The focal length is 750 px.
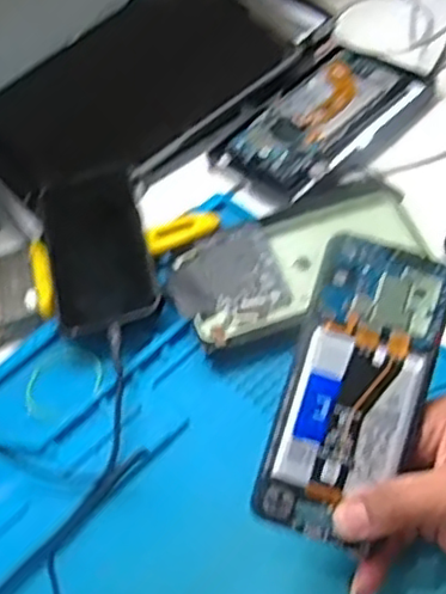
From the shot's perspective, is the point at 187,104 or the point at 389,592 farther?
the point at 187,104

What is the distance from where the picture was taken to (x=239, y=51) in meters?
0.68

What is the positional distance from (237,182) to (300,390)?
26.1cm

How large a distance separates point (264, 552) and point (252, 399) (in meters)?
0.11

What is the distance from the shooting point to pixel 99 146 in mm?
701

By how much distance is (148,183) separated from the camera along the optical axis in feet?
2.11

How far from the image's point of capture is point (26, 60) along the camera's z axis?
756 millimetres

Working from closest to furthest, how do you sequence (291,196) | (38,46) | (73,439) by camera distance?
1. (73,439)
2. (291,196)
3. (38,46)

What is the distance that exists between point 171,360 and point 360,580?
203 millimetres

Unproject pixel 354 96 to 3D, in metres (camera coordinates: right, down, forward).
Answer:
(0.110, -0.168, 0.639)

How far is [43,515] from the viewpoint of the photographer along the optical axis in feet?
1.51

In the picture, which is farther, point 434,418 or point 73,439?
point 73,439

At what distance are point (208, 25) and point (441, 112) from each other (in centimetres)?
21.8

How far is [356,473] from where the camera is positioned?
0.39 meters

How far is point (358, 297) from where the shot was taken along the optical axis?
0.41m

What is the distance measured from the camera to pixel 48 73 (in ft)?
2.26

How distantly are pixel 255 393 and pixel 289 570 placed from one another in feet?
0.40

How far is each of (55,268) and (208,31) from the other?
0.27m

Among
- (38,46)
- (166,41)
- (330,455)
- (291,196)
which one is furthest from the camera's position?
(38,46)

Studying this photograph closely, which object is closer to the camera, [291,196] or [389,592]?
[389,592]

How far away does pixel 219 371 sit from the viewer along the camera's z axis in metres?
0.52

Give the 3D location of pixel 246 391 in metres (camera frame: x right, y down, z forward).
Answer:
(0.016, 0.064, 0.507)

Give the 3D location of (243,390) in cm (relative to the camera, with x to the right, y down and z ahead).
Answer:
(1.4, 6.3, 50.8)
